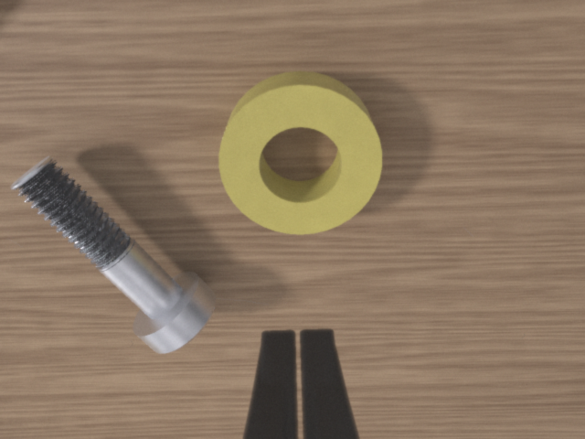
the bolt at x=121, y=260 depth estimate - 19.3 centimeters
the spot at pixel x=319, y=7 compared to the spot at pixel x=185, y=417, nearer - the spot at pixel x=319, y=7
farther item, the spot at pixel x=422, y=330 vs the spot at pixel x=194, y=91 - the spot at pixel x=422, y=330
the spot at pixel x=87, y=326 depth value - 25.1 centimeters
